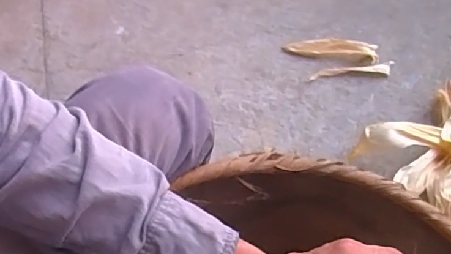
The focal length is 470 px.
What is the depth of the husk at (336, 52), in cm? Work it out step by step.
Edge pixels: (282, 47), (378, 58)
Actual span: about 21.9 cm
Apparent span = sqrt((378 - 282)^2 + (58 - 47)^2) = 97 px
Depth = focal length * actual span / apparent span = 470 * 21.9 / 97 = 106.1 cm
